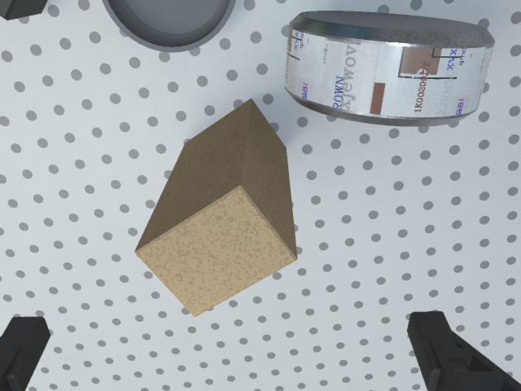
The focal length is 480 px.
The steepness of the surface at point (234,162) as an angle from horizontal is 90 deg.
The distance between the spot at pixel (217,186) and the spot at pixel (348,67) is 6.5 cm.
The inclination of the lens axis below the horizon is 65 deg.
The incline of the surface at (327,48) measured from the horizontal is 41 deg.
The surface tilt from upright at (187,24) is 90 deg.
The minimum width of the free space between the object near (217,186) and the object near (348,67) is 2.2 cm.
